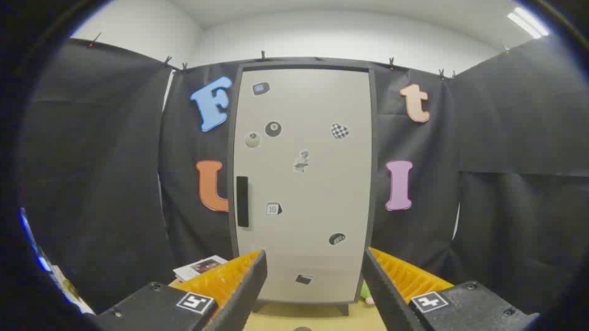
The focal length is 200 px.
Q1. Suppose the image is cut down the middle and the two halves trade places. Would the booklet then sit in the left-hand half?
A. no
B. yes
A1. A. no

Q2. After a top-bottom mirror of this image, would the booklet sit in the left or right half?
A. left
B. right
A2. A. left

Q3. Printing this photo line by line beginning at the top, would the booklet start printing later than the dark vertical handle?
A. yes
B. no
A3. A. yes

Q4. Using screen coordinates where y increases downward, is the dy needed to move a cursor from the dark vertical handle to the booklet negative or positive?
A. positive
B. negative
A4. A. positive

